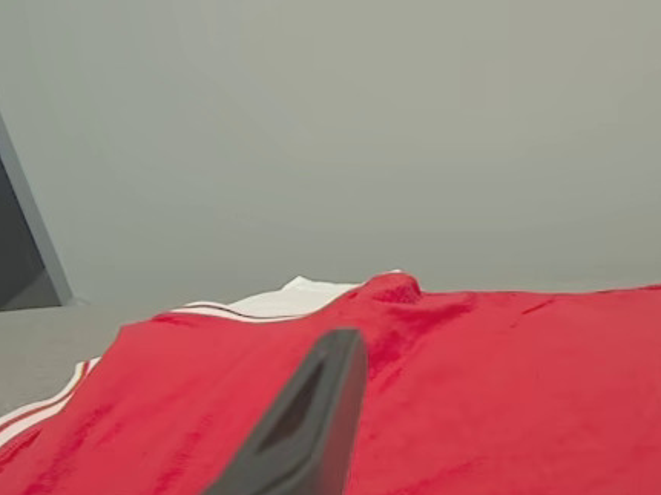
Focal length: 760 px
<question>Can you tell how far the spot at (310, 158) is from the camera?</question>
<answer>861 mm.</answer>
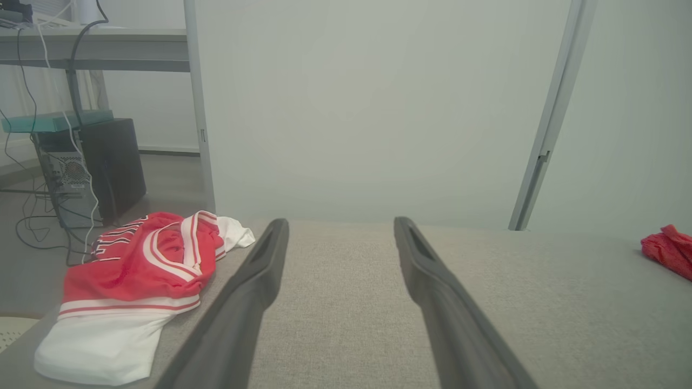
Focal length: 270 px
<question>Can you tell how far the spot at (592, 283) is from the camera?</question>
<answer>366 mm.</answer>
